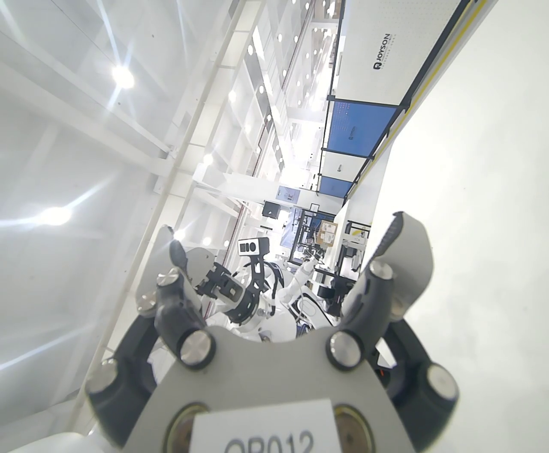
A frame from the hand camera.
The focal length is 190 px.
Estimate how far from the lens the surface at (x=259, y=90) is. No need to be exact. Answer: About 4.6 metres.
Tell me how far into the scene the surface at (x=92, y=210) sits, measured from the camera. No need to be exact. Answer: About 2.8 metres.
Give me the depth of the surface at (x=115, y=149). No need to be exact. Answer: About 2.8 metres.
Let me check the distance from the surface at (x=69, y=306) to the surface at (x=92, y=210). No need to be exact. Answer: About 1.5 metres.
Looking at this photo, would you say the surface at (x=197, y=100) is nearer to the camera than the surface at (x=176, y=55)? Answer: No.
